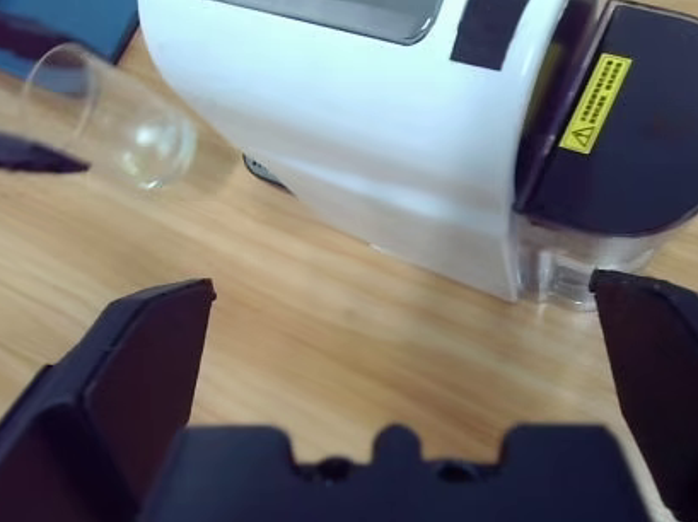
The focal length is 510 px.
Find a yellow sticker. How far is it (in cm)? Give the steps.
Position in the image: (598, 104)
Edges: (573, 151), (616, 56)
Span in pixels = sqrt((616 - 573)**2 + (151 - 56)**2) = 104 px
Actual span ~ 4.6 cm
Depth = focal length * actual span / span in pixels = 510 * 4.6 / 104 = 22.6 cm
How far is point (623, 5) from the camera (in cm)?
21.7
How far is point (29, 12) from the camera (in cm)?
57.5
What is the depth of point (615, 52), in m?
0.213
